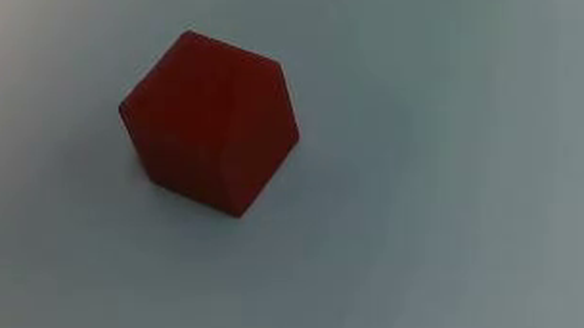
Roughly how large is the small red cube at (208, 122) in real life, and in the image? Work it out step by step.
Actual size ≈ 7.2 cm
Edge pixels: (162, 185), (259, 56)
Size in the image = sqrt((259 - 162)^2 + (185 - 56)^2) = 161 px
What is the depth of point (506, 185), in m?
0.494
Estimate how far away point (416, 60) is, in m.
0.545
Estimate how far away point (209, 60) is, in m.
0.490
